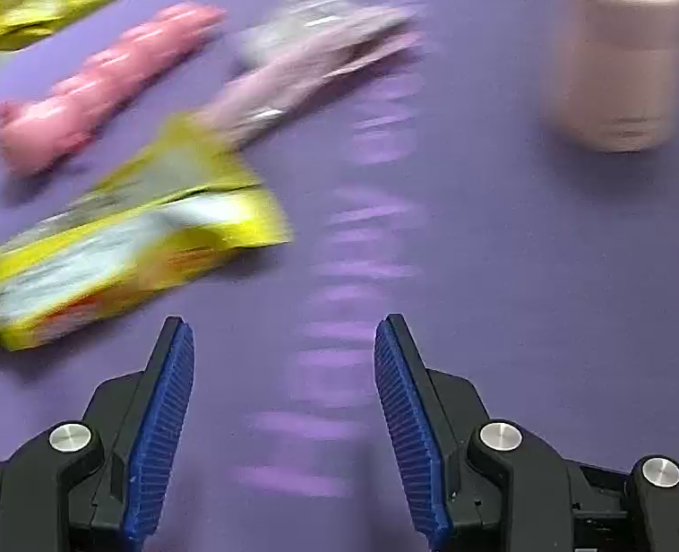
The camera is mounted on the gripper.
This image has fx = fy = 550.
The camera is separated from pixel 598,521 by 7 centimeters.
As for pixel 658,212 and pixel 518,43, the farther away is pixel 518,43.
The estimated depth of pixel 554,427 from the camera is 14 centimeters.
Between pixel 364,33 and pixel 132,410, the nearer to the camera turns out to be pixel 132,410.
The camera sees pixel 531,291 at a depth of 17 centimeters.
